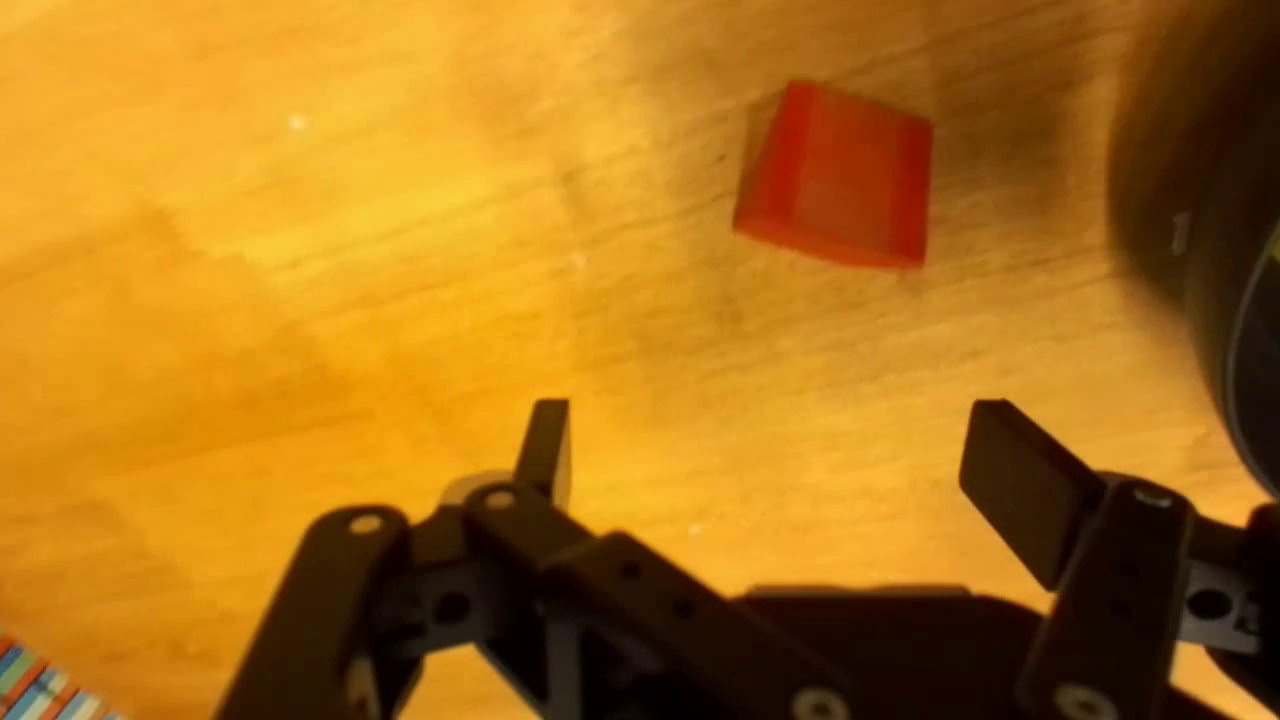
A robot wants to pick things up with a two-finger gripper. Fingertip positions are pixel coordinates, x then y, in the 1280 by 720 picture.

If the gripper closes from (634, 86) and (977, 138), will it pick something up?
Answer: No

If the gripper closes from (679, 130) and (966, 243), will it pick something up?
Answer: Yes

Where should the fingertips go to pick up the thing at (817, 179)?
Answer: [[720, 132], [946, 210]]

